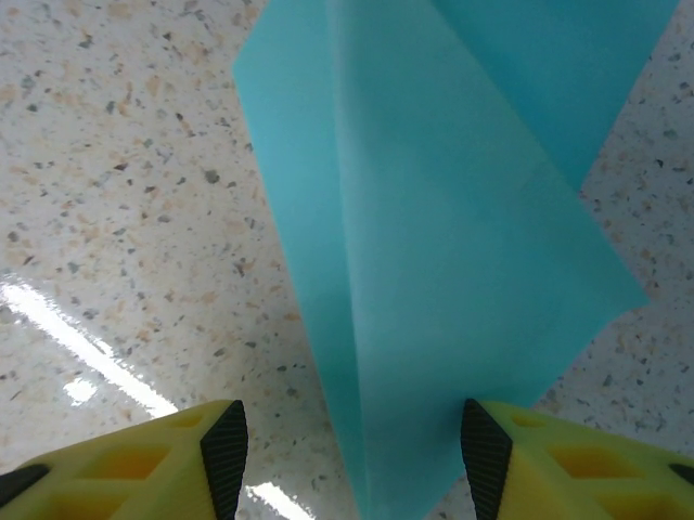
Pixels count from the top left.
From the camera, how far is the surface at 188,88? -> It's roughly 0.107 meters from the lens.
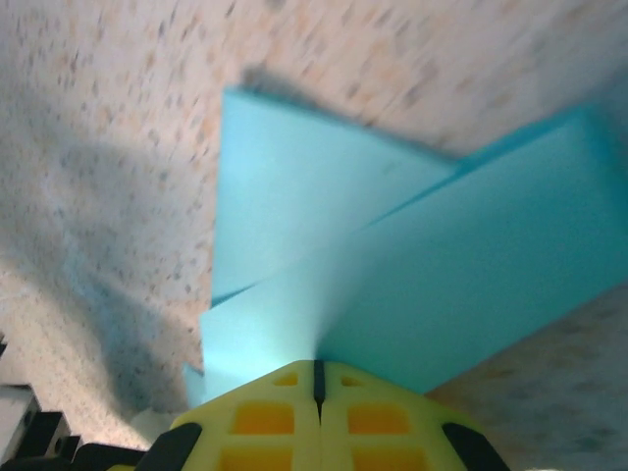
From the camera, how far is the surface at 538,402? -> It's roughly 0.065 meters from the lens.
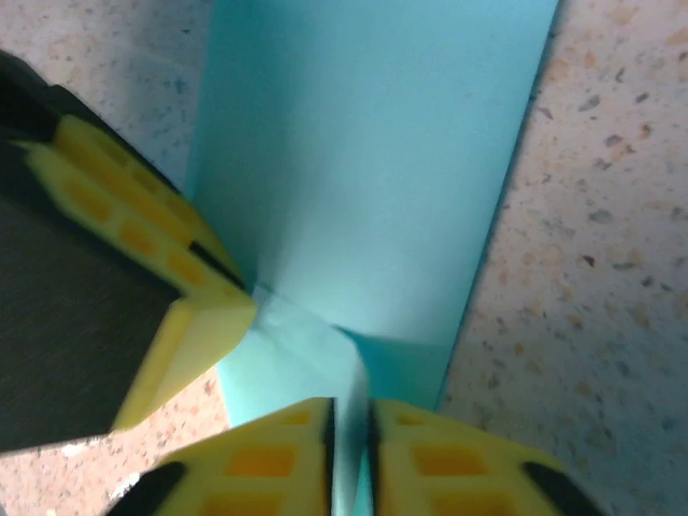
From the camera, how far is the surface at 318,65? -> It's roughly 0.104 meters from the lens.
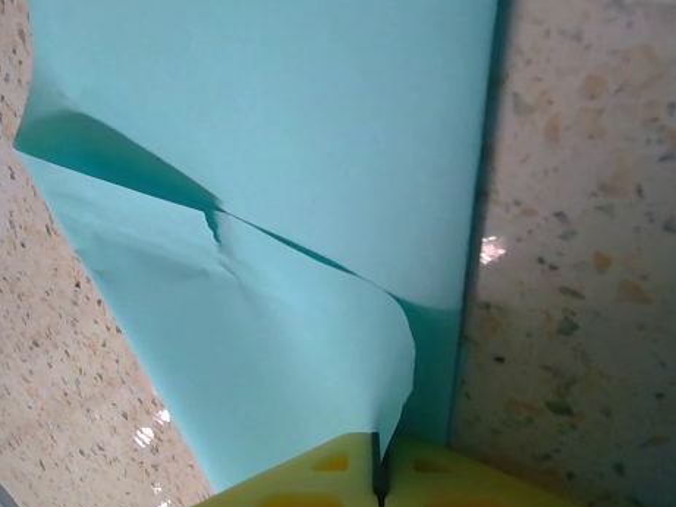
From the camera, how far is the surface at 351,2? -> It's roughly 0.067 meters from the lens.
